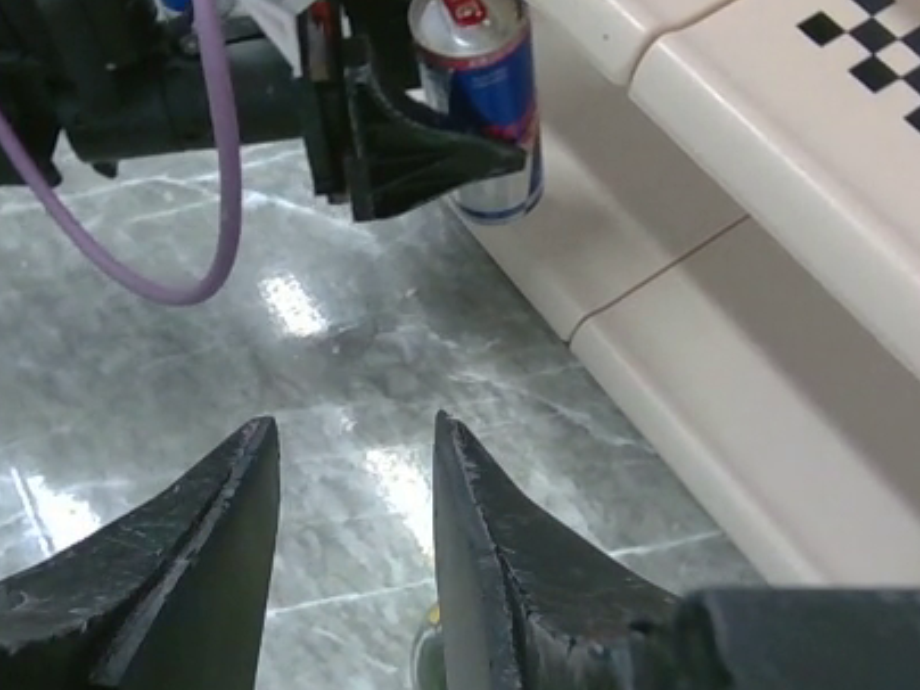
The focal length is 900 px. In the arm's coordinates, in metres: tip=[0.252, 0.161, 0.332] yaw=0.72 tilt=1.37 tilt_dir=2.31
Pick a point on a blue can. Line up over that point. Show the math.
Blue can: pixel (470, 21)
Where the gripper would land: (418, 679)
Offset right in the image ≈ 0.031 m
Offset up in the image ≈ 0.244 m
Image right, in the arm's axes = (cos(yaw), sin(yaw)) = (cos(0.72), sin(0.72)) = (0.752, 0.659)
Image up, in the arm's axes = (-sin(yaw), cos(yaw)) = (-0.659, 0.752)
Move = offset right * image right + offset up * image up = 0.031 * (0.752, 0.659) + 0.244 * (-0.659, 0.752) = (-0.137, 0.204) m
New position = tip + move = (0.252, 0.161) + (-0.137, 0.204) = (0.115, 0.365) m
Distance to move = sqrt((-0.137)^2 + 0.204^2) = 0.246 m
Lined up before moving (within 0.02 m)? 0.246 >= 0.02, so no
